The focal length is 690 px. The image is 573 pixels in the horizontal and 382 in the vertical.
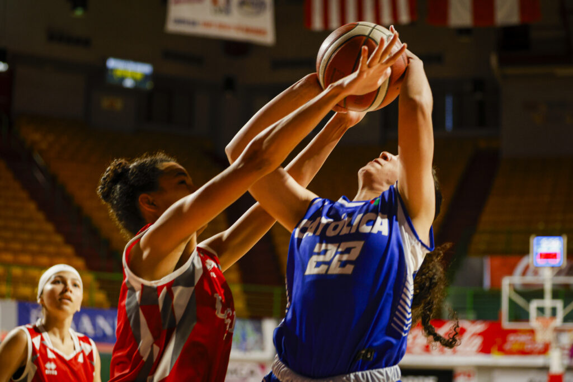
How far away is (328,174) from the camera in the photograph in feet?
57.1

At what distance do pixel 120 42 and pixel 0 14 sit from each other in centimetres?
303

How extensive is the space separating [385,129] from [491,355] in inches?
365

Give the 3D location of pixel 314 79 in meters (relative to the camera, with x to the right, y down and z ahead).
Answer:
(0.10, -0.42, 2.62)

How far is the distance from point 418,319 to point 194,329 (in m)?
0.91

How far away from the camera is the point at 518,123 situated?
57.9ft

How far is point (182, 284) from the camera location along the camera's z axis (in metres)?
2.38

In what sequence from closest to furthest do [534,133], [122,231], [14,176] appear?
[122,231], [14,176], [534,133]

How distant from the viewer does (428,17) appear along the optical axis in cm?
1275

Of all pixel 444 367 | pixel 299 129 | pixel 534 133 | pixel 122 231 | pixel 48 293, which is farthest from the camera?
pixel 534 133

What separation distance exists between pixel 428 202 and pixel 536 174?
14994 millimetres

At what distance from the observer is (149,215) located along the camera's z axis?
254cm

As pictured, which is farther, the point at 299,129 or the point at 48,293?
the point at 48,293

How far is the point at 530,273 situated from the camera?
39.0ft

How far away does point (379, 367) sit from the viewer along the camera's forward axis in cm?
218

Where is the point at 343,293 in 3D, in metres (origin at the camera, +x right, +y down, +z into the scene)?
(0.18, 0.32, 2.19)

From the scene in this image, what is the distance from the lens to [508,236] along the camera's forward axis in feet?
44.1

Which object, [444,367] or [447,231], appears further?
[447,231]

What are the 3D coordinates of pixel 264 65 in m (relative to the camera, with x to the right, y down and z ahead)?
(-0.63, -3.56, 19.66)

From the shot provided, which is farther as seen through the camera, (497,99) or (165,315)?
(497,99)

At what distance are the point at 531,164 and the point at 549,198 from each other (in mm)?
2167

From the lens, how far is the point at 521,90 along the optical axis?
1756 centimetres

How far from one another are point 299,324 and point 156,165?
80 cm
